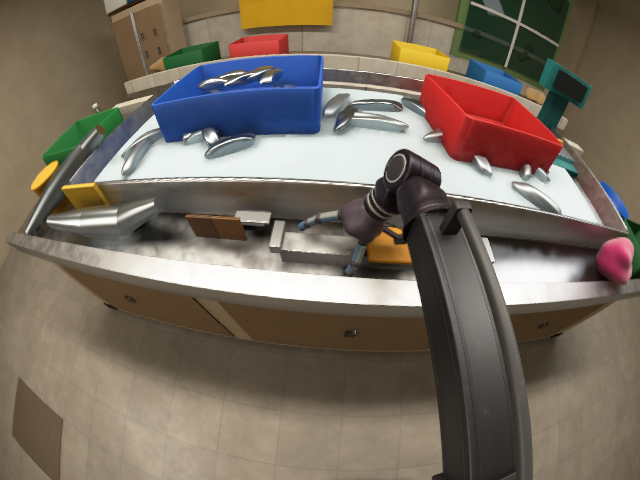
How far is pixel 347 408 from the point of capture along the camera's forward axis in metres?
1.058

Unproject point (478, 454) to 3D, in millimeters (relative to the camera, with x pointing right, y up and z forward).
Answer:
(136, -185, 132)

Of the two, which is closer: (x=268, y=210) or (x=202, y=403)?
(x=268, y=210)

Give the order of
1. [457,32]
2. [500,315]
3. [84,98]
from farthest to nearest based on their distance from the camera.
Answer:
[84,98]
[457,32]
[500,315]

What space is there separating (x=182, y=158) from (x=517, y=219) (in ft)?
3.415

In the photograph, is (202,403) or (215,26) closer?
(202,403)

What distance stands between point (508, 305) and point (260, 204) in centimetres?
64.8

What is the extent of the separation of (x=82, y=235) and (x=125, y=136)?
55.0 centimetres

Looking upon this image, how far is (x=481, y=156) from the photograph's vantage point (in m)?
0.713

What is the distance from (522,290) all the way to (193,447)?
1533mm

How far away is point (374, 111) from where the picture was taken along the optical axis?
3.016 feet

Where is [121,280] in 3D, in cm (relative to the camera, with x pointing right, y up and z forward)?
(-57.5, -11.7, 57.4)

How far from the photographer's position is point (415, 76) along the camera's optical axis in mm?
1595

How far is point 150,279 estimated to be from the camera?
496 millimetres

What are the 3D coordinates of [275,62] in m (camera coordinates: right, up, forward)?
(-0.200, 0.799, 0.941)

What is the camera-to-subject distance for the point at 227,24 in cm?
216.6

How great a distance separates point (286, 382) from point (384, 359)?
1.703 feet

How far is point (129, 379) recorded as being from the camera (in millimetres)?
1040

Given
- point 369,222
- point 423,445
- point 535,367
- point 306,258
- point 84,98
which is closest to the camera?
point 369,222

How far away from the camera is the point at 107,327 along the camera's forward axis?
1.205m

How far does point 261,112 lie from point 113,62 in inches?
195.04

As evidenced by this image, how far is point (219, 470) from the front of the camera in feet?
2.696

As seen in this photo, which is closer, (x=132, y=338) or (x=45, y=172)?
(x=45, y=172)
